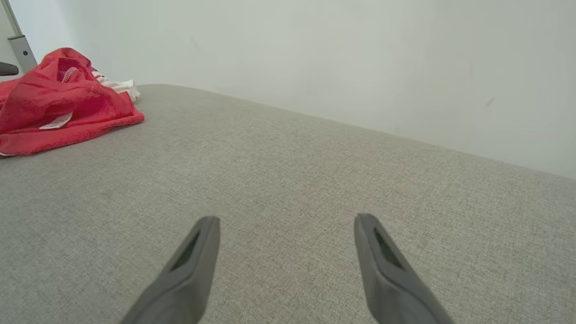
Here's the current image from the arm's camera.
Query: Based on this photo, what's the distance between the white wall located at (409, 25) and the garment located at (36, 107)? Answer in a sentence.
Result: The real-world distance between the white wall located at (409, 25) and the garment located at (36, 107) is approximately 465 mm.
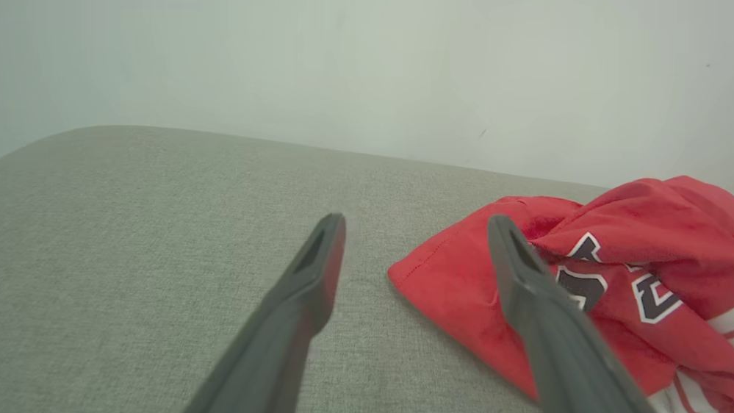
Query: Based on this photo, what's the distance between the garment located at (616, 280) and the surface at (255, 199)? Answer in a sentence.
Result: The real-world distance between the garment located at (616, 280) and the surface at (255, 199) is approximately 279 mm.
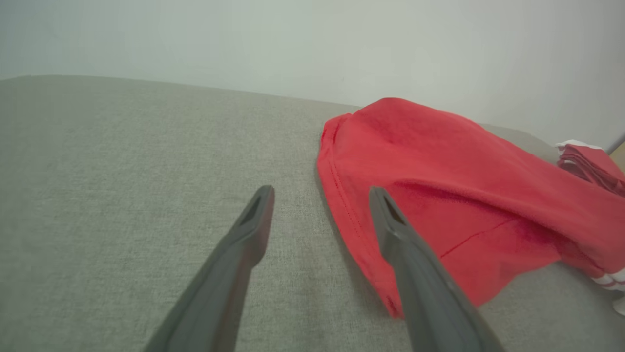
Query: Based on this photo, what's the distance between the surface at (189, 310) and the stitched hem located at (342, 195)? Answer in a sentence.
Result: The real-world distance between the surface at (189, 310) and the stitched hem located at (342, 195) is approximately 158 mm.
